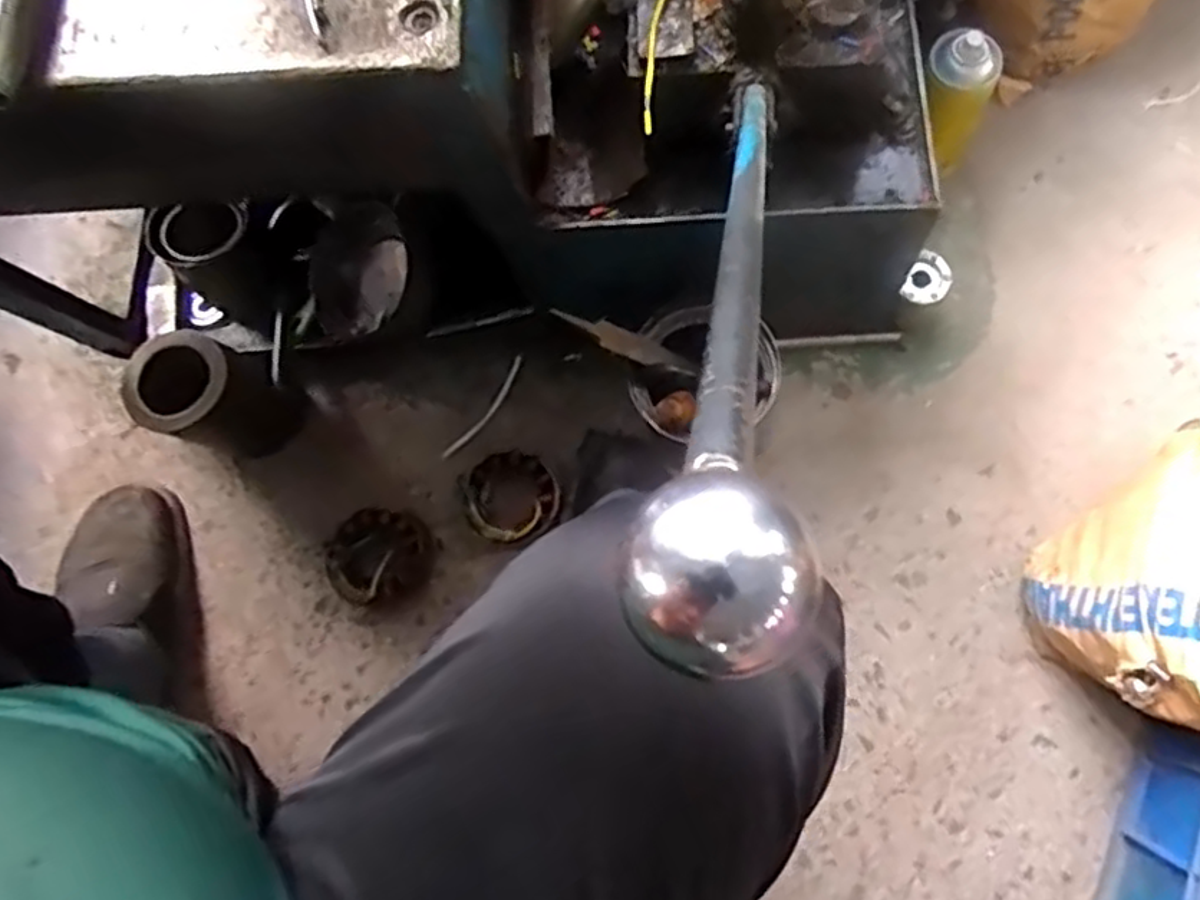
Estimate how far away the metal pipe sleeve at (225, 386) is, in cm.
76.9
